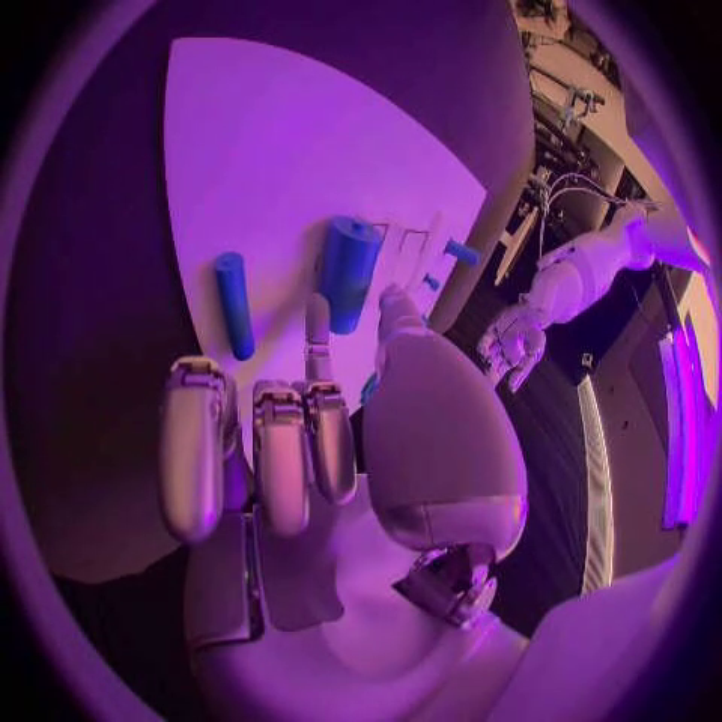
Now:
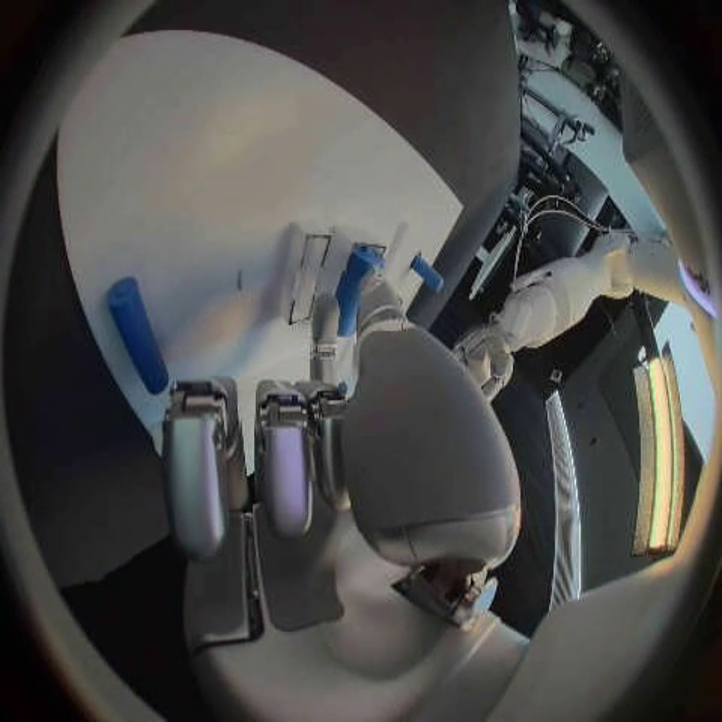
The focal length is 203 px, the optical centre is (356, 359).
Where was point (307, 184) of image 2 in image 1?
[368, 180]
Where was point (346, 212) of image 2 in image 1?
[395, 204]
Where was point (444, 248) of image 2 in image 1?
[472, 233]
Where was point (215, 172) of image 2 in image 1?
[303, 168]
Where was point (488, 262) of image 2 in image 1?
[512, 245]
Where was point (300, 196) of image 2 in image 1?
[362, 190]
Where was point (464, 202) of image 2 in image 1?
[486, 187]
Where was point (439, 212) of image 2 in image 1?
[466, 199]
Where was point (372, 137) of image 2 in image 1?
[413, 139]
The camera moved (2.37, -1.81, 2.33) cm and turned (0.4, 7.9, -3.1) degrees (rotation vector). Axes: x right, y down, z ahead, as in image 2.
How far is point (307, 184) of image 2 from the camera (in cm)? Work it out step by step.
Match in image 1: (368, 180)
Lens distortion: too large to triangulate
Depth ~ 9.4 cm
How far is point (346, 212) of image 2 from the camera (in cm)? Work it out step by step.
Match in image 1: (395, 204)
Lens distortion: too large to triangulate
Depth ~ 12.7 cm
